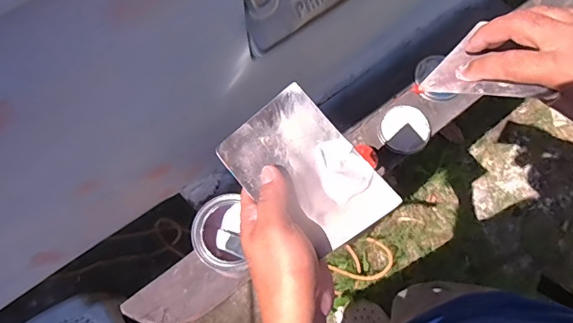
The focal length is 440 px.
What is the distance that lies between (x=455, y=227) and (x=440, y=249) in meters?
0.088

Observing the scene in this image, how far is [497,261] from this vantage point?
1.383m

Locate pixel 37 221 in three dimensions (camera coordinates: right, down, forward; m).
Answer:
(-0.358, 0.086, 0.627)

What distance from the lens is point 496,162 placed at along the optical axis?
146.0 centimetres

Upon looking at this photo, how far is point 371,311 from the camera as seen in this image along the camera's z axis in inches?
51.68

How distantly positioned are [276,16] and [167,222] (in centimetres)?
98.2

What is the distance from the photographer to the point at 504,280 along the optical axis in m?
1.379

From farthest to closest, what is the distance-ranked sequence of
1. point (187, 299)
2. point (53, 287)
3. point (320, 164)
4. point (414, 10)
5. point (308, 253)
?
1. point (53, 287)
2. point (414, 10)
3. point (187, 299)
4. point (320, 164)
5. point (308, 253)

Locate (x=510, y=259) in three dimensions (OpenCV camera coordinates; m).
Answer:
(0.706, 0.309, 1.372)

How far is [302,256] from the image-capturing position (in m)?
0.321

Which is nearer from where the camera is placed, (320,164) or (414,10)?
(320,164)

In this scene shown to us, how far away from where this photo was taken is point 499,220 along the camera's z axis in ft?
4.572

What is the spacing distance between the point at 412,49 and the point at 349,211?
0.616 metres

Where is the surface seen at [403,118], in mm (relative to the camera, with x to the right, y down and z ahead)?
(217, -79, 805)

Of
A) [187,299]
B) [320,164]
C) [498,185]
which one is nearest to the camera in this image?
[320,164]

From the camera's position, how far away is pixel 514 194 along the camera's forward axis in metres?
1.429

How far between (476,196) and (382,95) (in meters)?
0.736

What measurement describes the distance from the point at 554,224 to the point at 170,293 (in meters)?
1.251

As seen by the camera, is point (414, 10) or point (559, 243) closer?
point (414, 10)

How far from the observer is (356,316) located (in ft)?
4.277

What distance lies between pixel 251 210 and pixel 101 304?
982 millimetres

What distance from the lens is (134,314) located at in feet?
2.223

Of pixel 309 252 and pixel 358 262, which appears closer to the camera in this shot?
pixel 309 252
